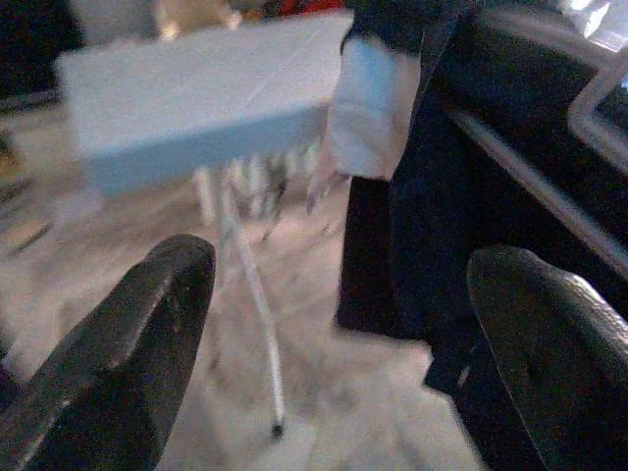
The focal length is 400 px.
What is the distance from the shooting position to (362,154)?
12.82 inches

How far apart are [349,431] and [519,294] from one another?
0.89m

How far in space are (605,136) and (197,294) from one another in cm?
20.1

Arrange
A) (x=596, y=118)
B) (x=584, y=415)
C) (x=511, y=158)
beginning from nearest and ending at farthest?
(x=584, y=415) < (x=596, y=118) < (x=511, y=158)

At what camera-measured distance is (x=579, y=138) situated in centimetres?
20.4

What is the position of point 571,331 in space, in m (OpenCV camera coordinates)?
(0.042, 0.016, 0.066)

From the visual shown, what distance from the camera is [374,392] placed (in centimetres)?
93.1

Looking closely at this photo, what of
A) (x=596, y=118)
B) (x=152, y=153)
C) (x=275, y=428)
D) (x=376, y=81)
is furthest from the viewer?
(x=275, y=428)

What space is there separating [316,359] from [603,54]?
933mm

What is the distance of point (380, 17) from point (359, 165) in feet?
0.36

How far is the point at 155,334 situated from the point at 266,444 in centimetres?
89.7

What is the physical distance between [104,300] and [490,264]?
8.2 cm

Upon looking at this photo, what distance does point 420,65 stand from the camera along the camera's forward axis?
26.5 cm

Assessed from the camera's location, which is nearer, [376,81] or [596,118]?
[596,118]

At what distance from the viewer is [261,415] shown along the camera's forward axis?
89.4cm

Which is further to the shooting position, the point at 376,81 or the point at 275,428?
the point at 275,428

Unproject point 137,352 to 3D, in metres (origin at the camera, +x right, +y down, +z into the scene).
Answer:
(-0.027, 0.018, 0.061)

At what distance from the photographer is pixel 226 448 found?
84.1 cm

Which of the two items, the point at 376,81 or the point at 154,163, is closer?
the point at 376,81

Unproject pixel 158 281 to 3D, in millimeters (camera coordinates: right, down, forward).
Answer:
(-29, 9, 73)

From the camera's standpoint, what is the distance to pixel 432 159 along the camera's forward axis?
0.900 feet

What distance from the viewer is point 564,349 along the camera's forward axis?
0.220ft

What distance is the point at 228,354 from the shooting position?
1039mm
